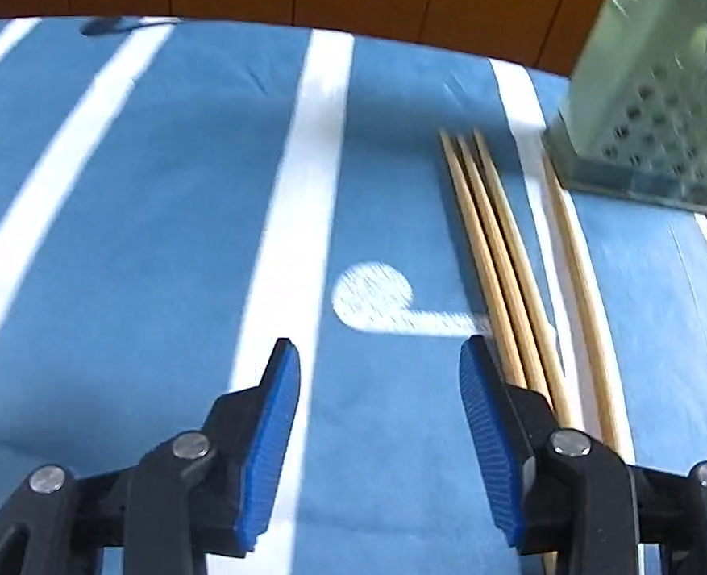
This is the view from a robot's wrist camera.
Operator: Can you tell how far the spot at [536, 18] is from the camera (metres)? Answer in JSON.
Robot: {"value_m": 1.228}
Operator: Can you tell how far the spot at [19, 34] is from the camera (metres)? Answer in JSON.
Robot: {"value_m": 0.290}
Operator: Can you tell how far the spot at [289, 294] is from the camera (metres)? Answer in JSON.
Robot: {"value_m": 0.201}
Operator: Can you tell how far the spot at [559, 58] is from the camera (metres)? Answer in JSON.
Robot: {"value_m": 1.333}
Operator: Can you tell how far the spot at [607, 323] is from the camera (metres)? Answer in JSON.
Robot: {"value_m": 0.212}
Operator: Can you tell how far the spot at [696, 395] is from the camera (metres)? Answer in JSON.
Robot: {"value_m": 0.193}
